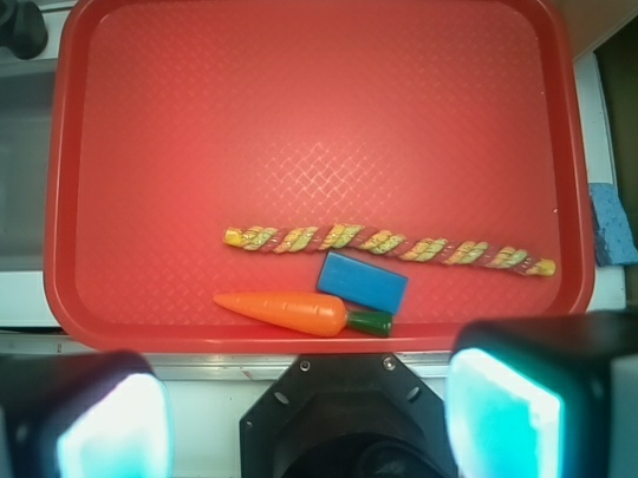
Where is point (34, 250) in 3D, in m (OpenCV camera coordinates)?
(-0.229, 0.009, 0.298)

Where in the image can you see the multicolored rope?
[391, 244]

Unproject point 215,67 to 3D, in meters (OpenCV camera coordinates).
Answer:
(-0.084, -0.140, 0.312)

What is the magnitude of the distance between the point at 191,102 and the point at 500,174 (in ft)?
0.83

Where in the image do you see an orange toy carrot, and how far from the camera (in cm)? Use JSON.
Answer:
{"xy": [294, 308], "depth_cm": 27.5}

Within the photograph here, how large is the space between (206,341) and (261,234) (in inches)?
3.42

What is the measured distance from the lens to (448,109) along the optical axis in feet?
1.03

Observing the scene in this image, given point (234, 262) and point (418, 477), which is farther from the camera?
point (234, 262)

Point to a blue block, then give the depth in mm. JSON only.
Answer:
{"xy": [362, 281], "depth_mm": 281}

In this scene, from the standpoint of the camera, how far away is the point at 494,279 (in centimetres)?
29.9

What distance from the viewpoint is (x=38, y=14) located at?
12.05 inches

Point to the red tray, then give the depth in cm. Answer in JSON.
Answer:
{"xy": [307, 93], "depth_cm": 31.1}

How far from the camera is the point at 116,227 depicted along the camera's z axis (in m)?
0.30

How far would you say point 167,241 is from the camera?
29.6cm

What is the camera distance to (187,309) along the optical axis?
0.29 meters

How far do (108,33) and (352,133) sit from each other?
22.4 centimetres

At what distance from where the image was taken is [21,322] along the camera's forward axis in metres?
0.29

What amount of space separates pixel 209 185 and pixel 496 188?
0.23m

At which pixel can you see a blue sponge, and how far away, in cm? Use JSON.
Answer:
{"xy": [614, 224], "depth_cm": 29.7}

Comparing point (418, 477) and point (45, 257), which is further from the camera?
point (45, 257)

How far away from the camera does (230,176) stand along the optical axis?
0.993 ft
